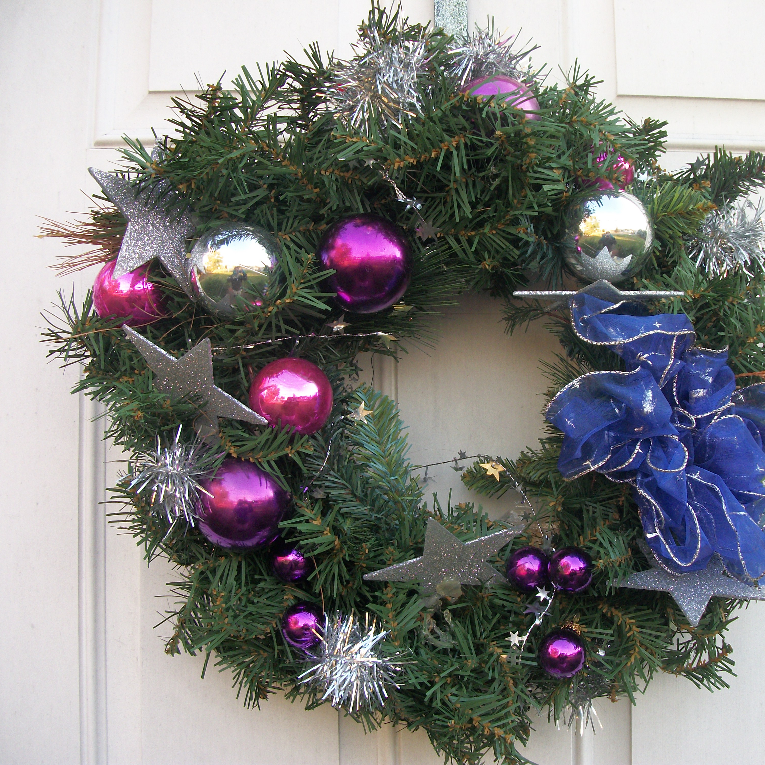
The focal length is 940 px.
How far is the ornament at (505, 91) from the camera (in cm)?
69.5
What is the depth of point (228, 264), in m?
0.63
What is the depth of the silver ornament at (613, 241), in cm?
68.8
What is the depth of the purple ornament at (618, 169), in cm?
71.5
